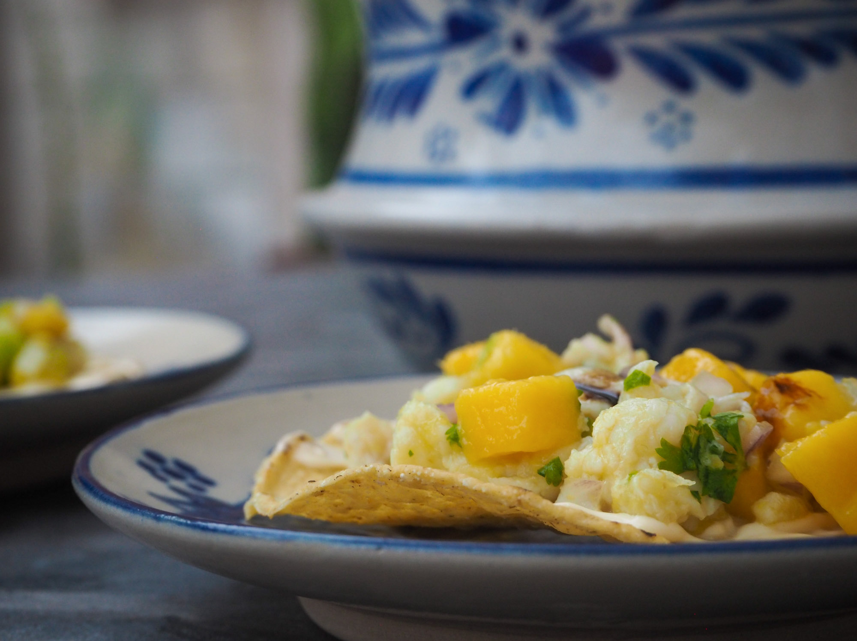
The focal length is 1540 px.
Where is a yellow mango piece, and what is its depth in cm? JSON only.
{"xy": [517, 416], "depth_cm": 26.5}
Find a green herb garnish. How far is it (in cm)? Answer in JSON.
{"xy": [708, 454], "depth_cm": 25.9}
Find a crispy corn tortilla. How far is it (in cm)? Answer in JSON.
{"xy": [409, 498], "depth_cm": 26.4}
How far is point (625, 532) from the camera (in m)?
0.243
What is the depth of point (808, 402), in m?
0.270
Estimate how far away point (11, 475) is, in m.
0.365
